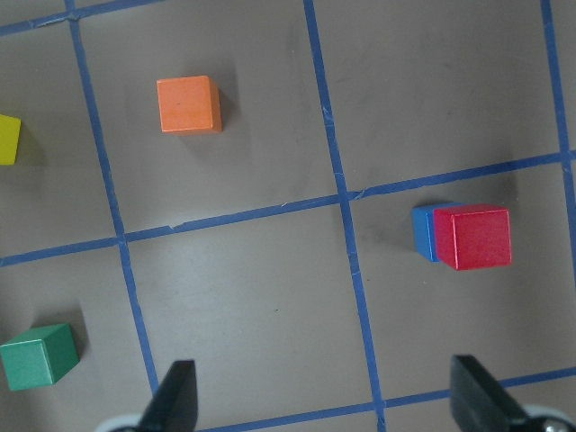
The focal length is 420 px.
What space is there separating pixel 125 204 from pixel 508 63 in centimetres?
42.2

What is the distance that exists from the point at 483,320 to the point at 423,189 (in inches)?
6.25

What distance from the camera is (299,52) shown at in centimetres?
42.6

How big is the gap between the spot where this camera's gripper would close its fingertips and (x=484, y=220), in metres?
0.24

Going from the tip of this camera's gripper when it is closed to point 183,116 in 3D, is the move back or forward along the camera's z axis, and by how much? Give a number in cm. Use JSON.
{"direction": "forward", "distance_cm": 22.7}

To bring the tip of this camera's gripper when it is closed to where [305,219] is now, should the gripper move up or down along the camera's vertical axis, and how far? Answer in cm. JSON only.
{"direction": "up", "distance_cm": 5.4}

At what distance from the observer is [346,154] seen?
437 mm

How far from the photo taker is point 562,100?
0.43 m

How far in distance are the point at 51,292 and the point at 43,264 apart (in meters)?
0.03

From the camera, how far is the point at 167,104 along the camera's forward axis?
0.39 metres

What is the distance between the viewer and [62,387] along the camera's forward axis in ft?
1.55

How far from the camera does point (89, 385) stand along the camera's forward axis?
47.1 cm

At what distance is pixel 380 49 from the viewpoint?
424 mm

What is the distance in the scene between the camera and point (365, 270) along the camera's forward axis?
17.72 inches

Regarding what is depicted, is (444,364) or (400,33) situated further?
(444,364)

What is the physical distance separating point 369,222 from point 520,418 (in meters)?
0.34

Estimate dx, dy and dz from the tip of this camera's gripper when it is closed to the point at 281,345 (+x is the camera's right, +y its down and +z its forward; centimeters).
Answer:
(-2.1, 8.5, 30.1)

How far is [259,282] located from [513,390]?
30.6 cm

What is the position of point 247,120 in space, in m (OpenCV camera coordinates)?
(-0.044, -0.100, 0.434)

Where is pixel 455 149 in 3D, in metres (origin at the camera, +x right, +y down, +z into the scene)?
(0.172, -0.069, 0.434)

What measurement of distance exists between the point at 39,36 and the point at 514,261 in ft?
1.80

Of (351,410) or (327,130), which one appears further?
(351,410)

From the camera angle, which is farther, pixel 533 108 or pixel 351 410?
pixel 351 410

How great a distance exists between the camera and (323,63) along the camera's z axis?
1.399 ft

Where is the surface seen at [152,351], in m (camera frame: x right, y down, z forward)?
(-0.153, 0.151, 0.465)
